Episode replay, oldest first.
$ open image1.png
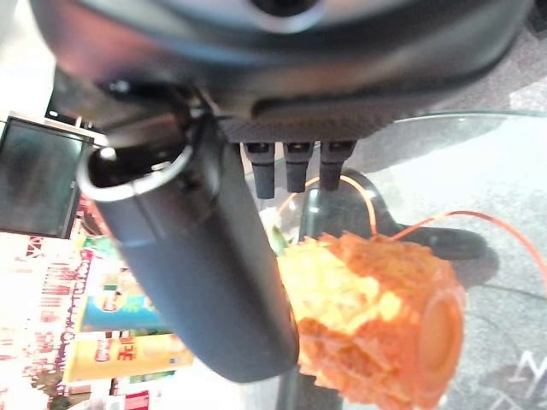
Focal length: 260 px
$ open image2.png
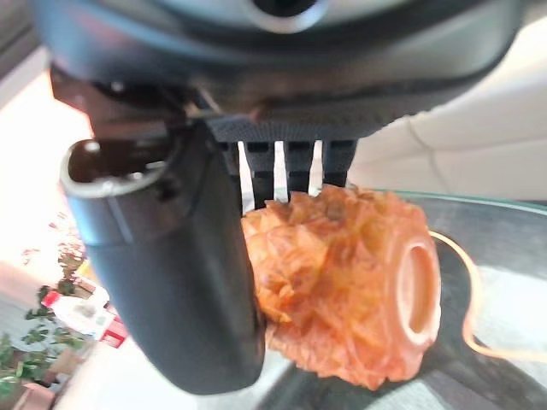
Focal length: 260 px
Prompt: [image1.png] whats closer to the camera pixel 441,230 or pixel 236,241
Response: pixel 236,241

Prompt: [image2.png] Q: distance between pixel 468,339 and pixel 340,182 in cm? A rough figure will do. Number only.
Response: 15

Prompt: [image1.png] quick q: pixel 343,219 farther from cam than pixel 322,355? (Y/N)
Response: Y

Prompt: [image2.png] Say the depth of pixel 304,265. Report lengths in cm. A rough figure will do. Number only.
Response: 10

